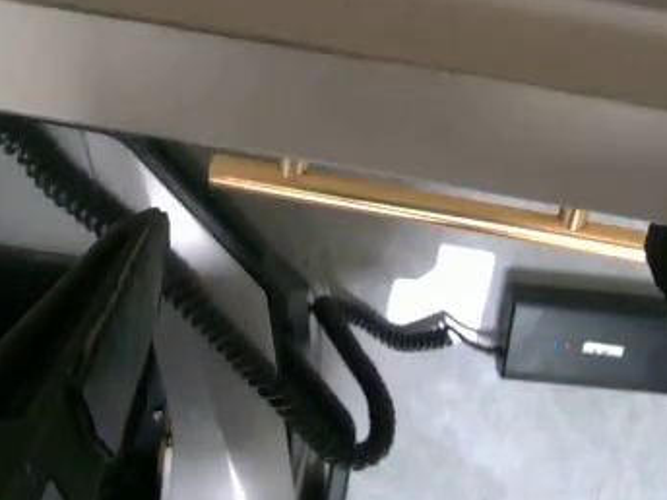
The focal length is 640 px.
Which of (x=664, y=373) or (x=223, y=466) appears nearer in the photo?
(x=223, y=466)

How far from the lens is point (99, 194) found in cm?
43.2

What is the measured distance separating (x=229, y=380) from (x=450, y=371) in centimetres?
35.1

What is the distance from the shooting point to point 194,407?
0.489m

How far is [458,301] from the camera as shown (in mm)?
723

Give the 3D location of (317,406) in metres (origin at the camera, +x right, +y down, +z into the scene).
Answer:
(-0.012, 0.122, 0.497)

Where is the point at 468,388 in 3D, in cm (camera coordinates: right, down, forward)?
(16.3, 16.7, 75.7)

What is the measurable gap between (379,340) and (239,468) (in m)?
0.269

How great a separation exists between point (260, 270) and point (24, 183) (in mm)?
169

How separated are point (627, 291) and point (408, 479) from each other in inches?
14.18

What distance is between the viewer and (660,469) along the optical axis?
770mm

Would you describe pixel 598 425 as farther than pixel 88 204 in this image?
Yes

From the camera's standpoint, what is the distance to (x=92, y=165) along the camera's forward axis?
430mm

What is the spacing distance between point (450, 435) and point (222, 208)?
474 millimetres

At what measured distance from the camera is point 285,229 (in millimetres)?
715

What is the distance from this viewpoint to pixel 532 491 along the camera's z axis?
799 millimetres

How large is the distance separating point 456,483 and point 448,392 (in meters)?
0.136

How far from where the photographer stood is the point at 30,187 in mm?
437

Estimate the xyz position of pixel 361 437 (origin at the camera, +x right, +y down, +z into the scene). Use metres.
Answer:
(0.028, 0.181, 0.613)

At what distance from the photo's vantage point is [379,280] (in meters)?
0.725

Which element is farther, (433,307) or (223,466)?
(433,307)
